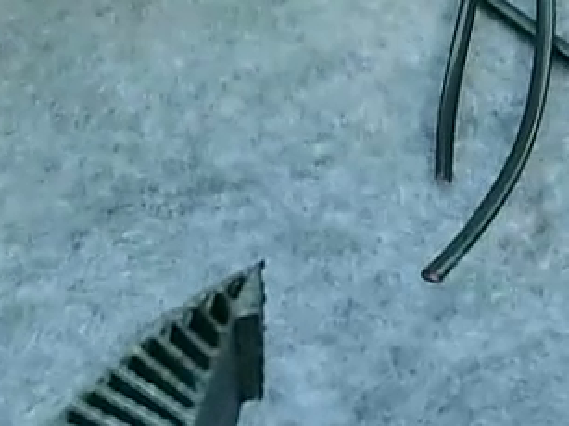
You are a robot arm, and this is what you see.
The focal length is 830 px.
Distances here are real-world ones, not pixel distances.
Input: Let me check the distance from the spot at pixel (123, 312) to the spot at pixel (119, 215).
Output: About 2.8 centimetres.
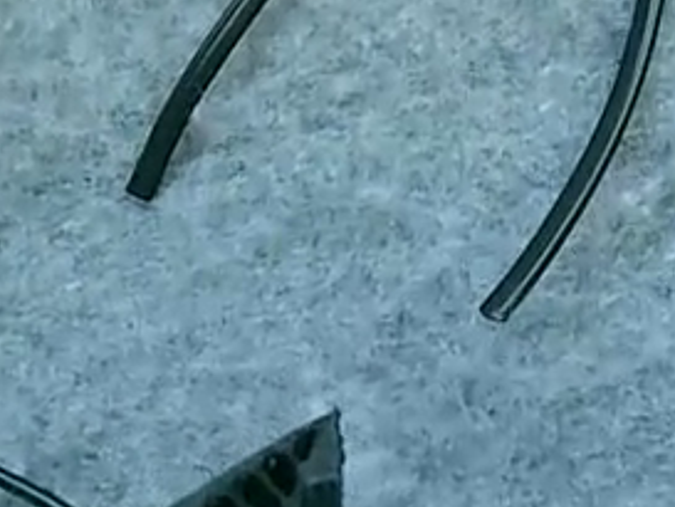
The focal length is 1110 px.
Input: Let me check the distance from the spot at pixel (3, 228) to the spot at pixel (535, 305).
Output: About 10.5 centimetres.
